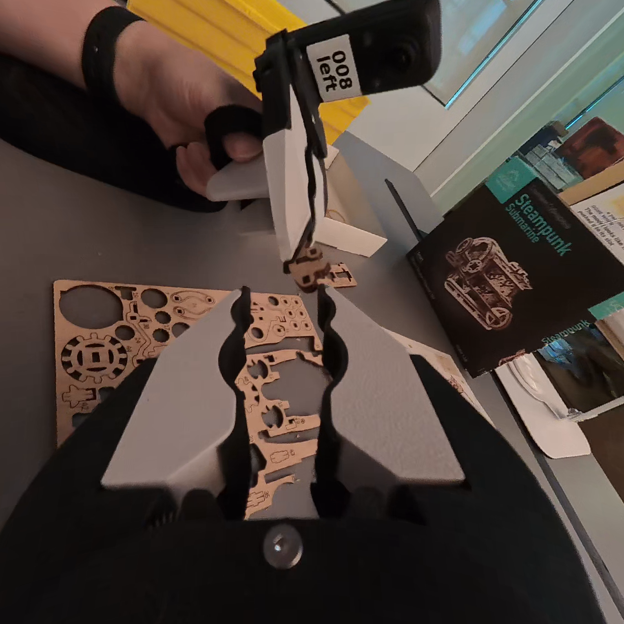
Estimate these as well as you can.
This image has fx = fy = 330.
Seen from the camera, pixel (53, 232) lies at a depth of 0.19 m.
Seen from the camera, pixel (332, 56) lies at a depth of 0.22 m.
Along the camera's viewing axis, the black kit box located at (511, 277) is 0.38 m out.
In camera coordinates, pixel (226, 474) has a depth of 0.07 m.
